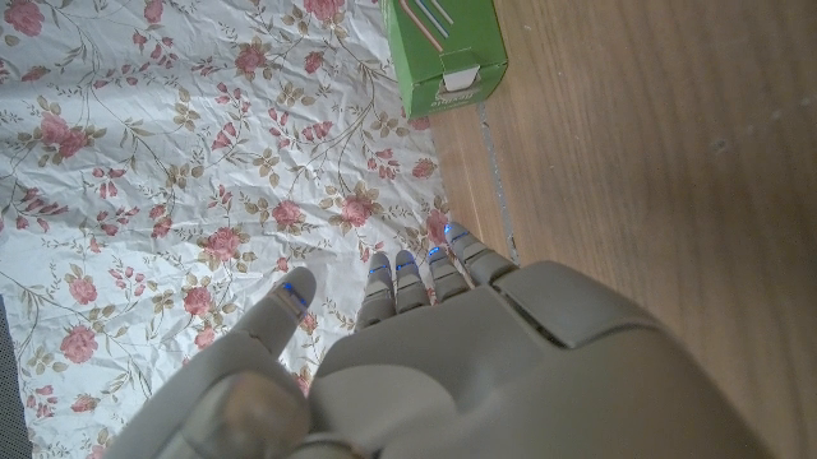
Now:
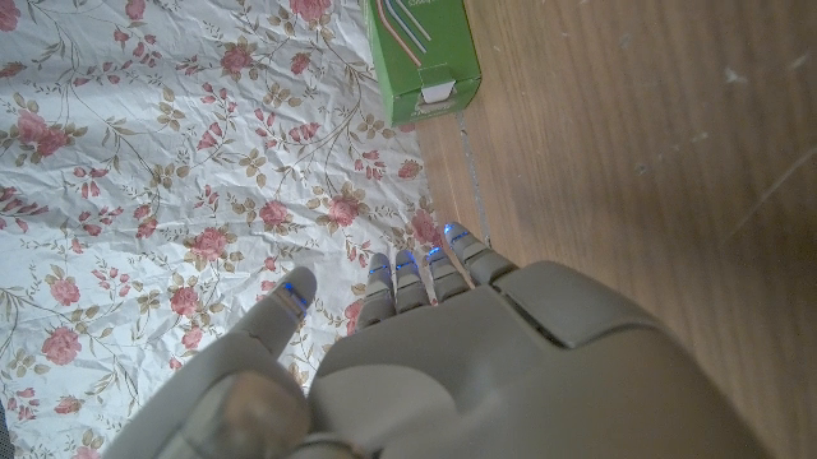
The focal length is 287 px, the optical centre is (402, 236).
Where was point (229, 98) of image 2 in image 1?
[243, 98]
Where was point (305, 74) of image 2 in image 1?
[319, 73]
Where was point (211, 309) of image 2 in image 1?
[223, 309]
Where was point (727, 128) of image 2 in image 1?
out of view
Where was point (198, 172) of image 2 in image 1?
[212, 172]
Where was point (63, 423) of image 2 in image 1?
[79, 422]
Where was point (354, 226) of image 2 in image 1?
[367, 226]
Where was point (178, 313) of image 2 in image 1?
[191, 312]
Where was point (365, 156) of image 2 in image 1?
[379, 154]
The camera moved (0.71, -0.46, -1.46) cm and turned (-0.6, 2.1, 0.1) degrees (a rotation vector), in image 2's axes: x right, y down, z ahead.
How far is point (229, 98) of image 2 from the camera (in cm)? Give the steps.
Match in image 1: (243, 98)
Lens distortion: small, but non-square pixels can throw off triangulation
Depth ≈ 52.2 cm
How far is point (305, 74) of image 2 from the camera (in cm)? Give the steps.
Match in image 1: (319, 73)
Lens distortion: small, but non-square pixels can throw off triangulation
Depth ≈ 53.7 cm
